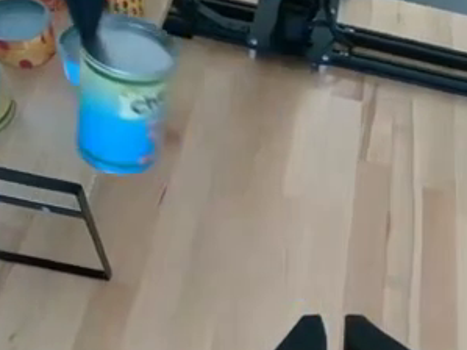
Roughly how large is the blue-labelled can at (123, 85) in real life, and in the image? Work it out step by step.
True span ≈ 11.5 cm
Edges: (108, 170), (135, 18)
Span in pixels = √((135 - 108)² + (170 - 18)²) = 154 px
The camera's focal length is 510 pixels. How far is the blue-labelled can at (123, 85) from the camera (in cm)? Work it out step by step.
Distance = focal length × true span / span in pixels = 510 × 11.5 / 154 = 38.1 cm
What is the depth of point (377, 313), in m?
0.60
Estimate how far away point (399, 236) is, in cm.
65.4
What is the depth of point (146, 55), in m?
0.35
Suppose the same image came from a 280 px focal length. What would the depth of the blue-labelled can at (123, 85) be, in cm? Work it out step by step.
Distance = focal length × true span / span in pixels = 280 × 11.5 / 154 = 20.9 cm
